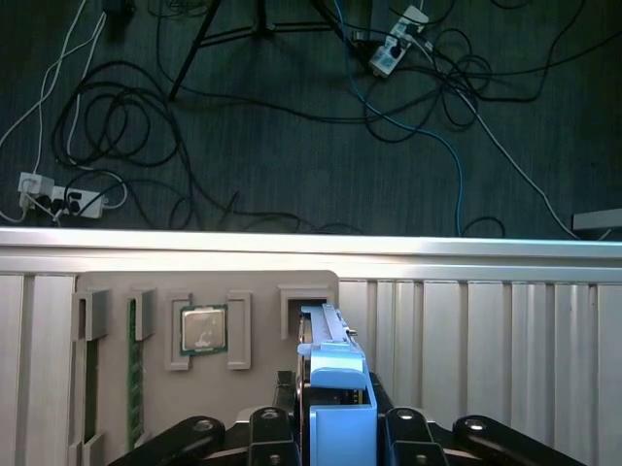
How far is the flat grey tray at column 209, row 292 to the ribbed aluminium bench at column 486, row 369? 243 mm
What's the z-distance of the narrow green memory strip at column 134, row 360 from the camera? 285 mm
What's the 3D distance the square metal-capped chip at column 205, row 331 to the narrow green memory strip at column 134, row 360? 55 mm
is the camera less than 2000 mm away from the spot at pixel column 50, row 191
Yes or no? yes
